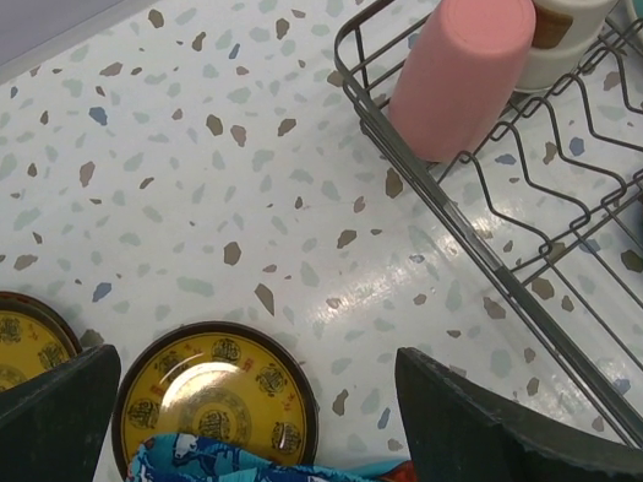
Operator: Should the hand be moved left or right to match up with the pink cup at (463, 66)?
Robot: Right.
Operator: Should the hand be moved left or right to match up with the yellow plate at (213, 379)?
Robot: Left.
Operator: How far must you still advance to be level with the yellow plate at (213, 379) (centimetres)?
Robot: 10.5 centimetres.
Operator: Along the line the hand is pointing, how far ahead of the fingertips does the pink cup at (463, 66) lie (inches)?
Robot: 7.2 inches.
